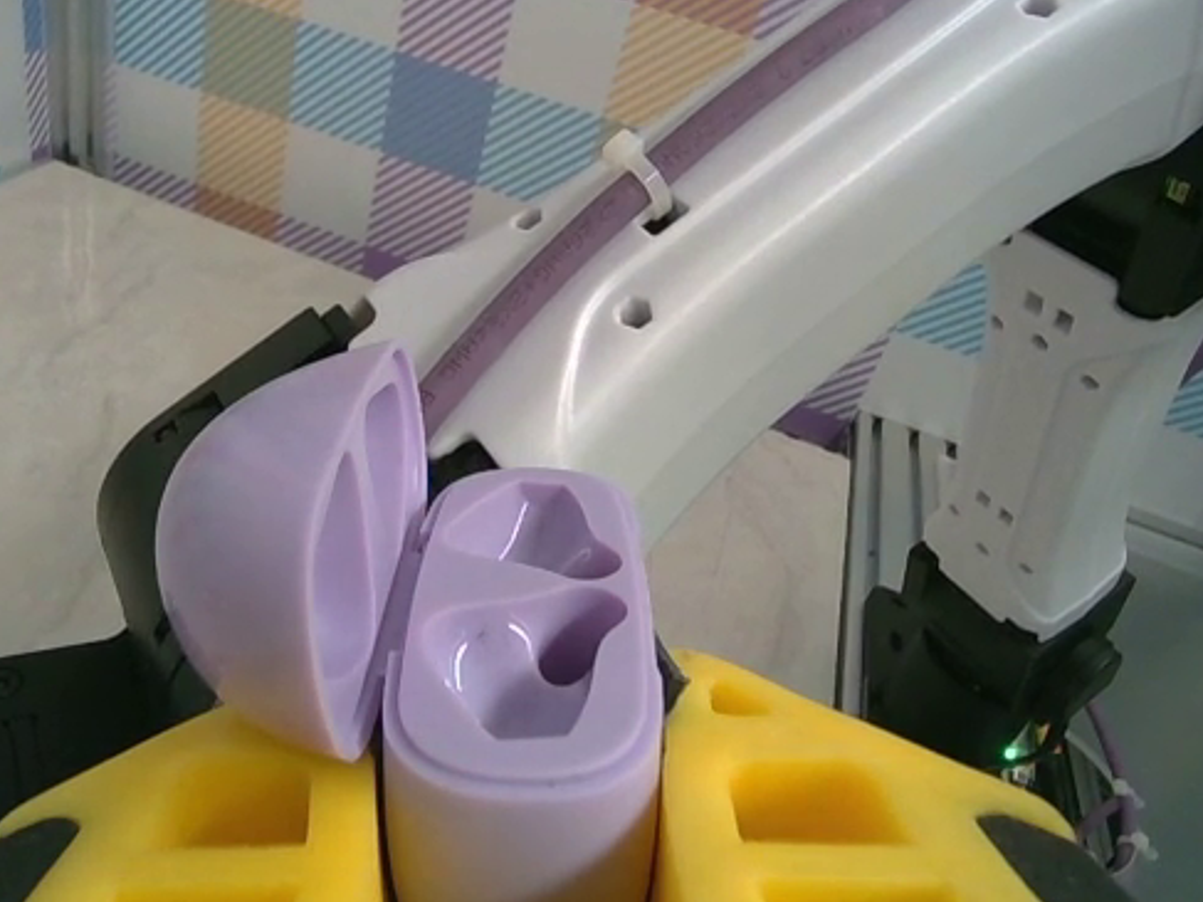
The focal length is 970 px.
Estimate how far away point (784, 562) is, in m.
0.60
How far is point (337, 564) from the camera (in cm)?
7.3
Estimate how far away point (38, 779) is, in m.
0.17
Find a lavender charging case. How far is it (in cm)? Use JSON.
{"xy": [485, 621], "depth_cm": 7.6}
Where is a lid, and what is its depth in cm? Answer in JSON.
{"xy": [292, 505], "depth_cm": 6.4}
